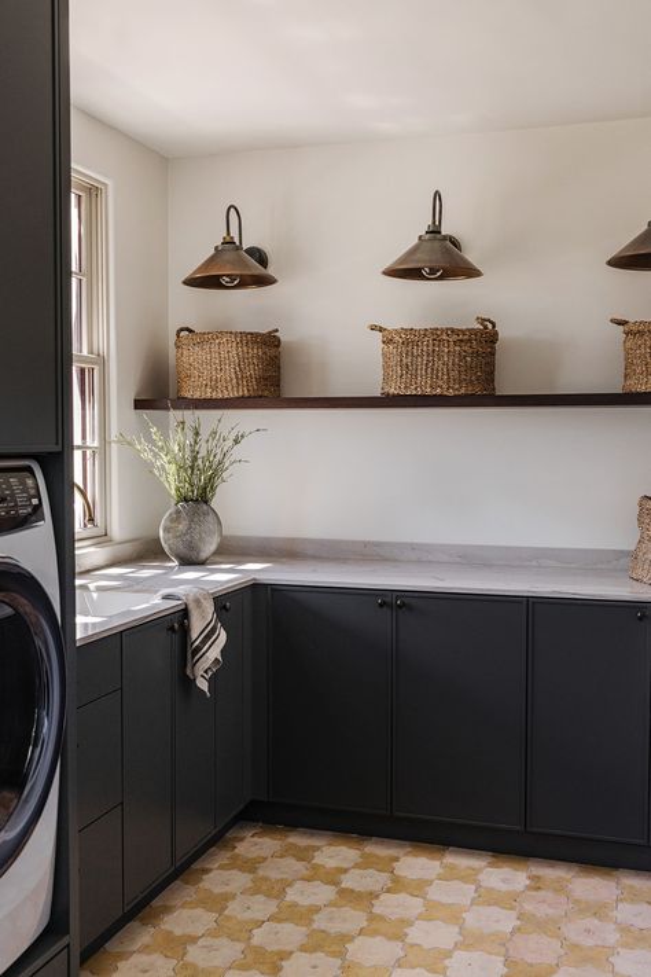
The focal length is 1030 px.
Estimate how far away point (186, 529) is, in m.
3.898
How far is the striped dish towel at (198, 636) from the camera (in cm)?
316.2
